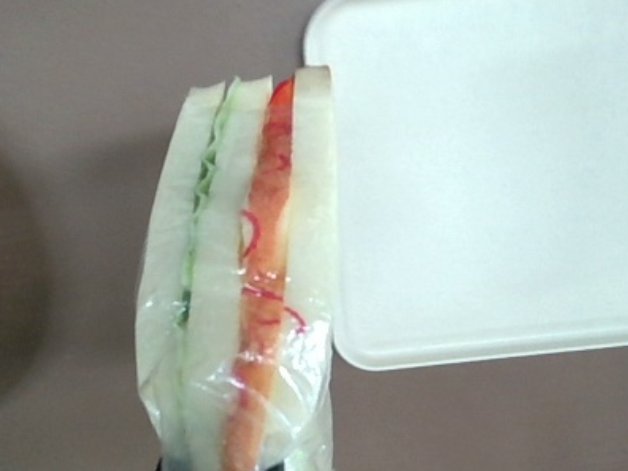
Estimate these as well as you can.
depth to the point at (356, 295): 0.454 m
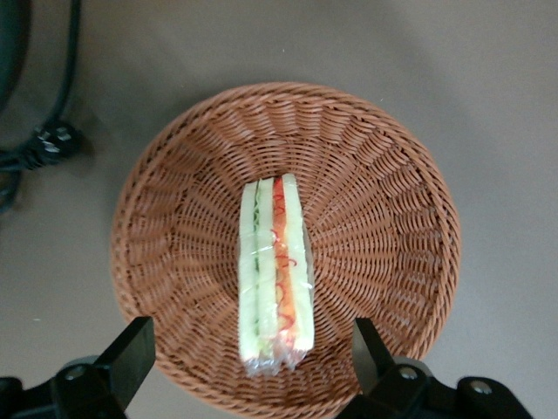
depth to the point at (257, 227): 0.264 m
